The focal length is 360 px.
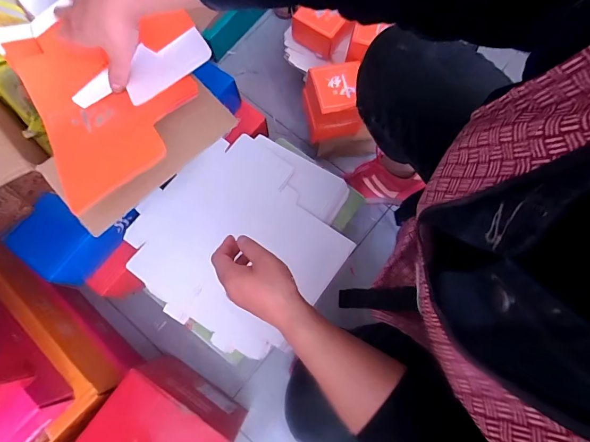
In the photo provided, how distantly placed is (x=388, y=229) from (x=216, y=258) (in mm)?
563

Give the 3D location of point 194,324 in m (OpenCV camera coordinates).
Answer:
(-0.171, 0.176, 0.614)

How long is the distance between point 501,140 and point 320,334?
0.747 feet

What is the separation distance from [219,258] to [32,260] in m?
0.35

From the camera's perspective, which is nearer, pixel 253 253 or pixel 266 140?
pixel 253 253

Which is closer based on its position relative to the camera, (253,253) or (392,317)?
(253,253)

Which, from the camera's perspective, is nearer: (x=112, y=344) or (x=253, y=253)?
(x=253, y=253)

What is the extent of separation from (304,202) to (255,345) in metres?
0.27

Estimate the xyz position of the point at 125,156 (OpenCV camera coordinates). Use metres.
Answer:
(-0.174, -0.066, 0.370)

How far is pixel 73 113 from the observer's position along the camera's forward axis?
425 mm

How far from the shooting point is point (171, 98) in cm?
39.4

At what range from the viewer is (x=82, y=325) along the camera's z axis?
70.3 centimetres

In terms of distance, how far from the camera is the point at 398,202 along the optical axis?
0.81m

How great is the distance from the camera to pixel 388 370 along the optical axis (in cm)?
34.9

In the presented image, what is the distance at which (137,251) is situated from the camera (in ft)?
2.05

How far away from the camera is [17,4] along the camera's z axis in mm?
477

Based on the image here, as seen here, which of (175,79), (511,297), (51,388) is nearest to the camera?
(511,297)

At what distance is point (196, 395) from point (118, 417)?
0.413 feet

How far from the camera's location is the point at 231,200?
65.6cm

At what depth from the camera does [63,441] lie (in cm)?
62.4

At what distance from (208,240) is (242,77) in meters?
0.55

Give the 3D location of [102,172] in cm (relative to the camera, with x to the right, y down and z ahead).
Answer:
(-19.4, -4.9, 36.5)

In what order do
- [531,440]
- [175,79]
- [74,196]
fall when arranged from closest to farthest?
1. [531,440]
2. [74,196]
3. [175,79]
